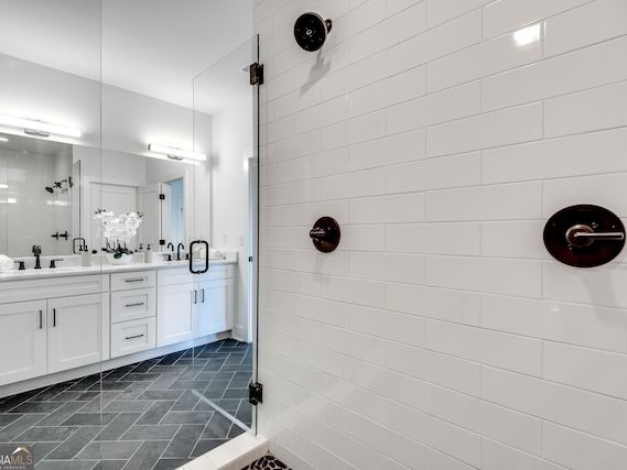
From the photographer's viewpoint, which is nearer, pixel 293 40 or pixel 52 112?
pixel 293 40

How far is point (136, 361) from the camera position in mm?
2924

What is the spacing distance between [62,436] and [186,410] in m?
0.70

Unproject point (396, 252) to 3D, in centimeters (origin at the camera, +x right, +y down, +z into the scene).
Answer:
(30, 6, 108)

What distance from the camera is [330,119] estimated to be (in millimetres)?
1294

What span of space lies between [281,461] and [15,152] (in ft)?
10.4

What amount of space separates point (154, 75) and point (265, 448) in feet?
10.8

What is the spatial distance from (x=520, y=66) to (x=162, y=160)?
11.1ft

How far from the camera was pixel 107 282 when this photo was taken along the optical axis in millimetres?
2724

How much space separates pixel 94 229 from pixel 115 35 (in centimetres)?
170

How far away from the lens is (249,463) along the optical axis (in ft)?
4.97

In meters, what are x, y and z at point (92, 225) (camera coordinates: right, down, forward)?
(-2.11, -0.09, 2.86)

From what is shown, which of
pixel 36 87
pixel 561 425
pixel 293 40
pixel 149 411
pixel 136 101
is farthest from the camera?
pixel 136 101

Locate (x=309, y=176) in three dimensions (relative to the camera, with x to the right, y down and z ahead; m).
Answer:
(-0.02, -0.27, 1.39)

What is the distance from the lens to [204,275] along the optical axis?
260 cm

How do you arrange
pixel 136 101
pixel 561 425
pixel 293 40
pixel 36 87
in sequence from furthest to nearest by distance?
pixel 136 101 → pixel 36 87 → pixel 293 40 → pixel 561 425

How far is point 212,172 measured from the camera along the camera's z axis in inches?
109

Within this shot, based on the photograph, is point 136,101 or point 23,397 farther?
point 136,101

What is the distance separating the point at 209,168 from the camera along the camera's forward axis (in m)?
2.81

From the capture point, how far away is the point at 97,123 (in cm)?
297

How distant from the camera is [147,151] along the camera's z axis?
3.29 m

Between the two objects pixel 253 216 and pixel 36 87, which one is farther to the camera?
pixel 36 87

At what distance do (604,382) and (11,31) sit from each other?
3.87 meters
